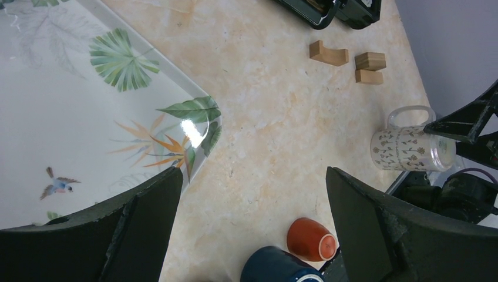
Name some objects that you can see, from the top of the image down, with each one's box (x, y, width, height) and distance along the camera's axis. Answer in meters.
- white floral tray: [0, 0, 221, 229]; 0.268 m
- wooden block: [309, 40, 40, 26]; 0.435 m
- wooden block: [355, 52, 31, 19]; 0.494 m
- wooden block: [355, 69, 28, 16]; 0.507 m
- orange cup: [287, 217, 51, 44]; 0.372 m

